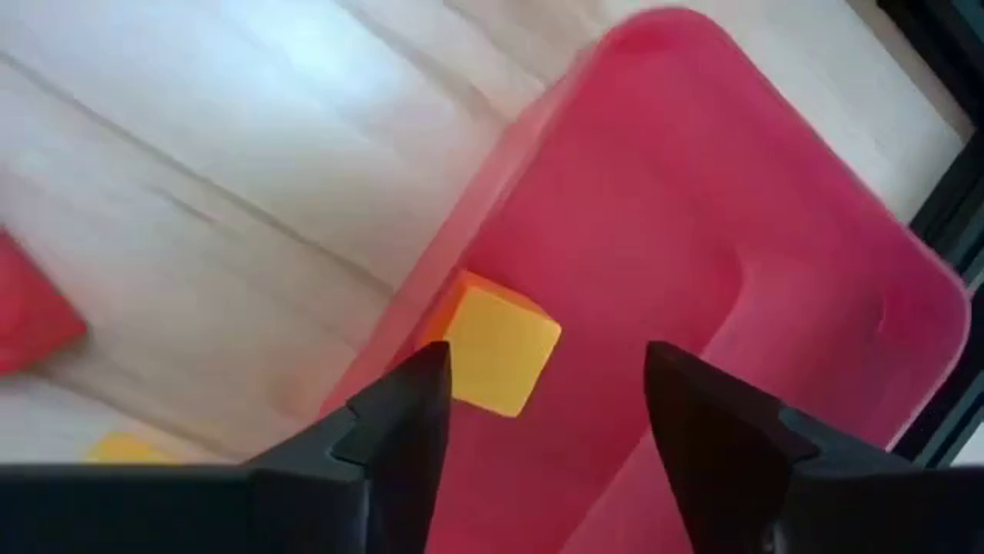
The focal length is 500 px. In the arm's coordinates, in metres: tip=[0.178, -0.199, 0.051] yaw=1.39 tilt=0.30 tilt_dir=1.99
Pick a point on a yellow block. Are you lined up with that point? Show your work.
Yellow block: at (495, 363)
Where the gripper would land: (514, 328)
Error right in the picture ≈ -0.005 m
Error up in the picture ≈ -0.010 m
Picture right, in the arm's axes = (cos(yaw), sin(yaw)) = (cos(1.39), sin(1.39)) = (0.180, 0.984)
Picture up, in the arm's axes = (-sin(yaw), cos(yaw)) = (-0.984, 0.180)
Move = error right × picture right + error up × picture up = -0.005 × (0.180, 0.984) + (-0.010) × (-0.984, 0.180) = (0.009, -0.007) m
New position = tip + move = (0.178, -0.199) + (0.009, -0.007) = (0.187, -0.206) m
Distance to move = √(0.009² + (-0.007)²) = 0.011 m
Lined up (within 0.02 m)? 0.011 < 0.02, so yes
